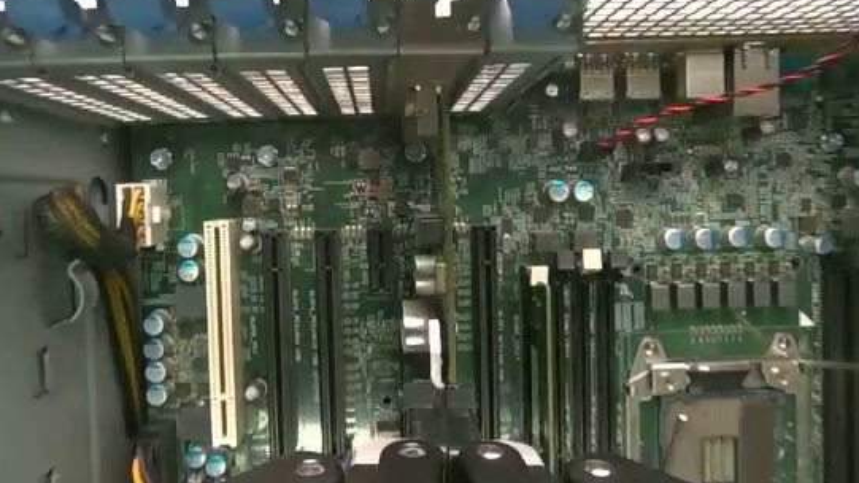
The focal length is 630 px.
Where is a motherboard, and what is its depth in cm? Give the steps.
Position in the image: (615, 272)
Endpoints: (143, 297), (822, 291)
Size in the image = √((822 - 143)² + (297 - 291)²) = 679 px
Real size ≈ 27.6 cm
Depth = focal length × real size / size in the image = 630 × 27.6 / 679 = 25.6 cm
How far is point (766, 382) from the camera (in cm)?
25.4
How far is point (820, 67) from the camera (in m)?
0.245
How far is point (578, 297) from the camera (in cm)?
24.7
